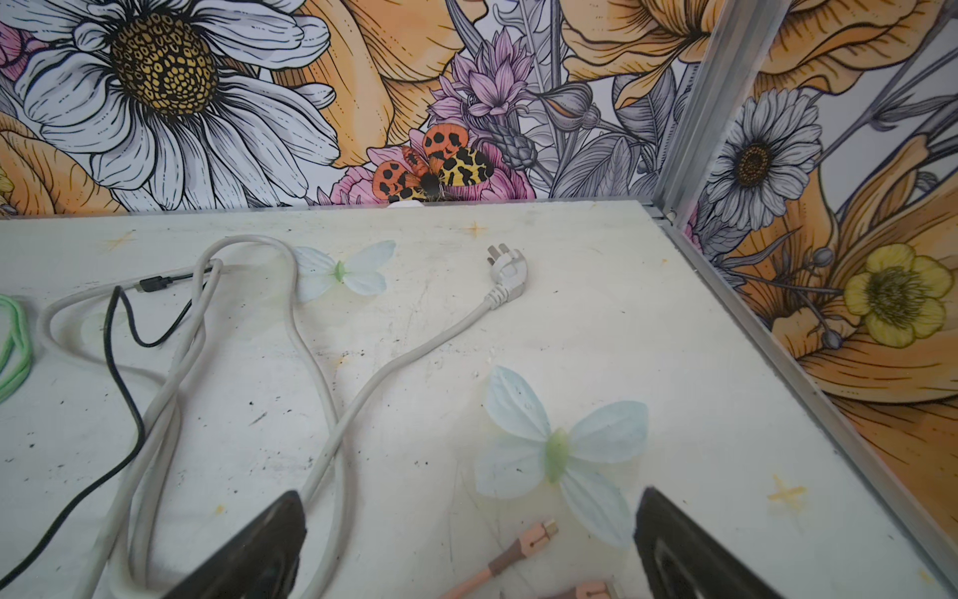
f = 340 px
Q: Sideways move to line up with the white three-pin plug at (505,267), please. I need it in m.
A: Right: 0.033m.
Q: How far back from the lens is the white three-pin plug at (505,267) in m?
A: 0.282m.
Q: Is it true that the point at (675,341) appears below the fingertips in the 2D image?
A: No.
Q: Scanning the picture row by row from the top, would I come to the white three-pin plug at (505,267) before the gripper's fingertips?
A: Yes.
